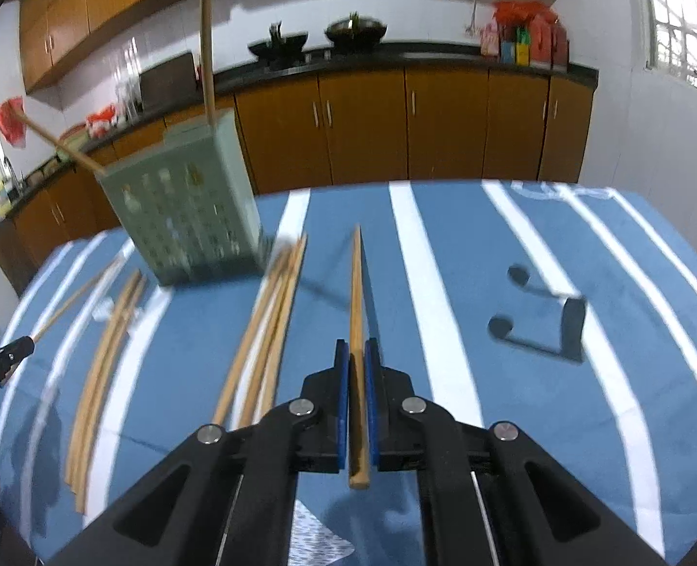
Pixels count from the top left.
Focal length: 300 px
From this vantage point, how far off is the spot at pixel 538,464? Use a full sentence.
The range from the camera to the spot at pixel 538,464 is 5.1 cm.
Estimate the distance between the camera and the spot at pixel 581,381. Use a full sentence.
Looking through the camera, the spot at pixel 581,381 is about 15.5 cm away.
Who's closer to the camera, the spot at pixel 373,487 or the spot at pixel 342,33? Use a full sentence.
Checking the spot at pixel 373,487 against the spot at pixel 342,33, the one with less depth is the spot at pixel 373,487.
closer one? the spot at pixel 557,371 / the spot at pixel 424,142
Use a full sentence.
Of the spot at pixel 557,371 and the spot at pixel 424,142, the one in front from the camera's view is the spot at pixel 557,371.
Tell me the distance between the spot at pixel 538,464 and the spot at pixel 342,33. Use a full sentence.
The distance separating the spot at pixel 538,464 and the spot at pixel 342,33 is roughly 159.5 cm.
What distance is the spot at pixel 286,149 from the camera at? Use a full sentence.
Relative to the camera, the spot at pixel 286,149 sits at a depth of 126.4 cm.
